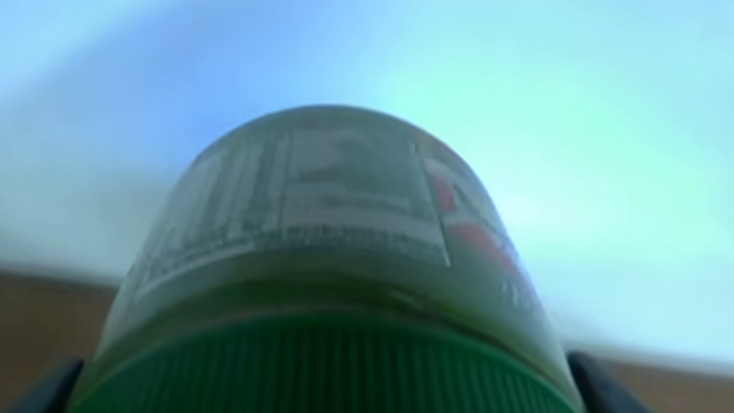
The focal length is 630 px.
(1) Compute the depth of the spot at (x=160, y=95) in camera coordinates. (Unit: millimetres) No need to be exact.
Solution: It's 281 mm away.
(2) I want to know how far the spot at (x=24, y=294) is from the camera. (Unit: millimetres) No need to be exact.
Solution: Around 493 mm.
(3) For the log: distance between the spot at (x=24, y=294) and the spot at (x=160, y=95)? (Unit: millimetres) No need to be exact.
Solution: Estimated: 308 mm.
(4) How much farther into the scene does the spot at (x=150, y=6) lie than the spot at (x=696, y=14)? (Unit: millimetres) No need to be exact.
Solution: The spot at (x=150, y=6) is 35 mm farther back.
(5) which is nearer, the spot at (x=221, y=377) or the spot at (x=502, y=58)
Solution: That's the spot at (x=221, y=377).
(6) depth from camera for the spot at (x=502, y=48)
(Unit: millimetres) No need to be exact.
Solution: Its depth is about 223 mm.
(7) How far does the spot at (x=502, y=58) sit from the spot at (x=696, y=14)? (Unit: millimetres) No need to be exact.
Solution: Looks like 61 mm.
